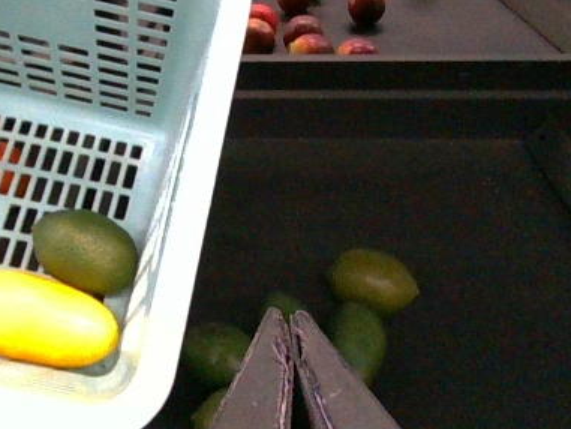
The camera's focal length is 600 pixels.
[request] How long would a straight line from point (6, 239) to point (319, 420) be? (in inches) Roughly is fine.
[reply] 18 in
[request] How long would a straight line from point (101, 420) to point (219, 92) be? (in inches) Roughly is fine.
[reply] 7 in
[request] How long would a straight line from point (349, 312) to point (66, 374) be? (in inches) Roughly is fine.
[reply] 12 in
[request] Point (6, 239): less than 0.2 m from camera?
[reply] no
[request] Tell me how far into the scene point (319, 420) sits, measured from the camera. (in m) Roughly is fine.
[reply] 0.08 m
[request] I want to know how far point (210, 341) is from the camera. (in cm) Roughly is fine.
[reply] 56 cm
